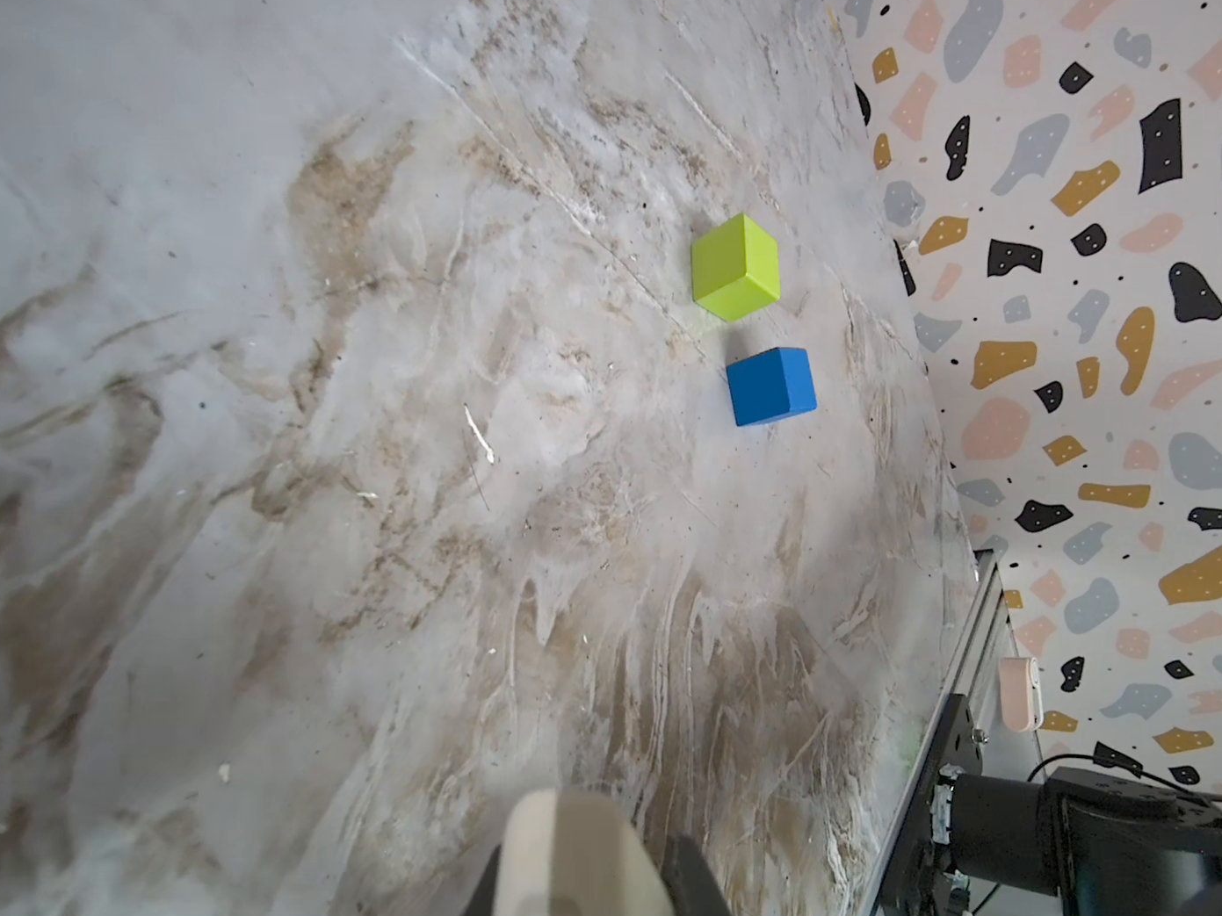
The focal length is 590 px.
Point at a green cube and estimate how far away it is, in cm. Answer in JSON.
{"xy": [735, 256], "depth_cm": 27.0}
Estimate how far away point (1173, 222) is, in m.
0.46
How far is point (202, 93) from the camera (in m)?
0.15
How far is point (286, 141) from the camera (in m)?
0.16
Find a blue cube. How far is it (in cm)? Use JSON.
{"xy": [770, 384], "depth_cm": 28.5}
